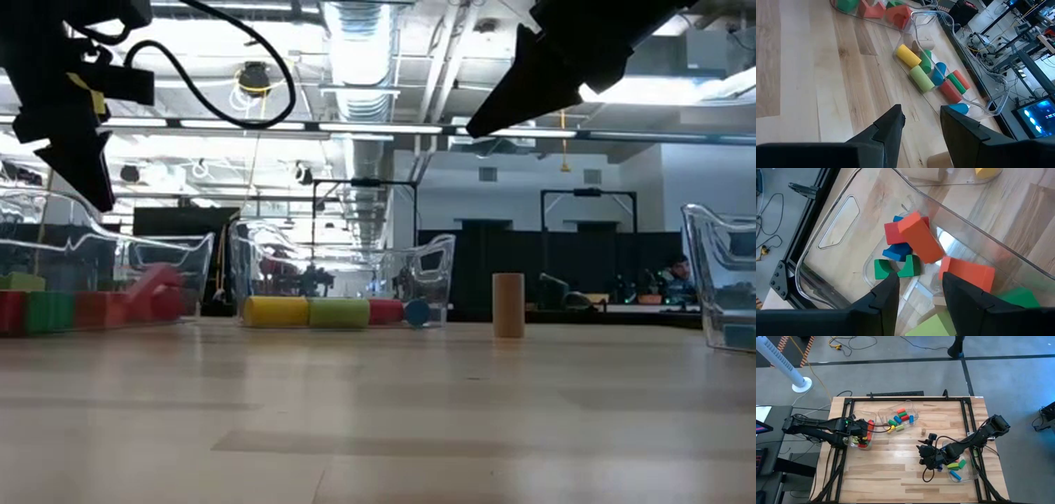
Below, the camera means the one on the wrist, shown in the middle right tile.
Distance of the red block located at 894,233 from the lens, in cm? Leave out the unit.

21.0

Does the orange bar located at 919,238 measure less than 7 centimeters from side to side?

Yes.

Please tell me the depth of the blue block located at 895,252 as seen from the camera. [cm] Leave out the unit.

21.4

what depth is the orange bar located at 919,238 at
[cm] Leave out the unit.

19.7

